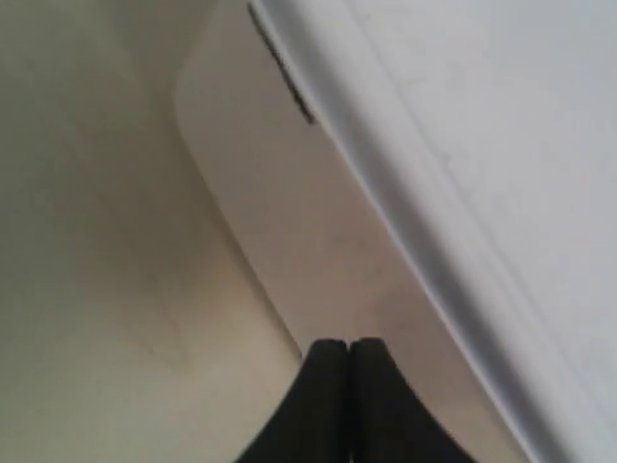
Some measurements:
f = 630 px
**Question:** how far away is the spot at pixel (510, 118) from the camera in this shot
Report lengths in cm. Round it.
**Answer:** ~12 centimetres

**Question:** What is the direct line distance between the spot at pixel (314, 286) and the spot at pixel (510, 118), in cm? Round it.
**Answer:** ~5 centimetres

**Question:** Which is closer: the spot at pixel (458, 243), the spot at pixel (314, 286)?
**Answer:** The spot at pixel (458, 243)

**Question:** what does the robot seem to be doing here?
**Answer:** it seems to be holding its gripper close to a pale object, but the exact task isn't clear from this one photo.

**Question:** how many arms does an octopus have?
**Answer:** eight arms

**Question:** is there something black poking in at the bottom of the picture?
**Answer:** yes, a black gripper tip is poking in at the bottom.

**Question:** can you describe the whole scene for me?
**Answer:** a large white object with a raised edge runs diagonally across the right side, with a pale pinkish side panel and a thin dark slot near the top. the left side is a plain, blurry greenish-beige surface. a black gripper tip comes in from the bottom.

**Question:** Which is at a greater distance from the camera, the spot at pixel (359, 117) or the spot at pixel (23, 239)?
**Answer:** The spot at pixel (23, 239)

